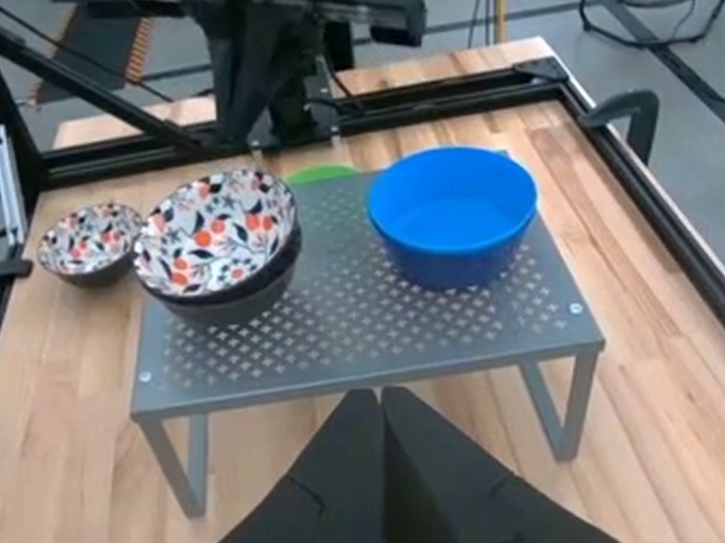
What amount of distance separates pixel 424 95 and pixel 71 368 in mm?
602

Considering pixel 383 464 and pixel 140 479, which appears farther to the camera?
pixel 140 479

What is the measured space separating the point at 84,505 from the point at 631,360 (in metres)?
0.501

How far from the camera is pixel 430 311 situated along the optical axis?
0.497m

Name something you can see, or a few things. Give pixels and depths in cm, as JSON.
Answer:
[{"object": "dark bowl", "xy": [229, 296], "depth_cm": 44.4}, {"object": "bright blue bowl", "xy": [452, 212], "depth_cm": 54.4}]

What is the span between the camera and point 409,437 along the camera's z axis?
0.087 m

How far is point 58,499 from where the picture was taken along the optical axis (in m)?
0.574

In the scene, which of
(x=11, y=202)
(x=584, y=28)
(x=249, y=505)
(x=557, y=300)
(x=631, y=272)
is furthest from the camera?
(x=584, y=28)

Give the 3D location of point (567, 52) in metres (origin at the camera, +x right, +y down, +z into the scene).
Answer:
(0.790, -0.848, 2.785)

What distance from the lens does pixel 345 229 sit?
57.0 centimetres

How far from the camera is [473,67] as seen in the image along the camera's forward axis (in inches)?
41.22

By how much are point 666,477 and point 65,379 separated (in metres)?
0.552

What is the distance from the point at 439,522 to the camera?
0.071m

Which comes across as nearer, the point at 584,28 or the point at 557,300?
the point at 557,300

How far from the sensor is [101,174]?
0.921 metres

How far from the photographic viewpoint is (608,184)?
827 millimetres

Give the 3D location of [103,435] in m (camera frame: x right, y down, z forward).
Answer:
(-0.239, 0.151, 0.619)

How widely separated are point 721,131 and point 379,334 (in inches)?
87.13
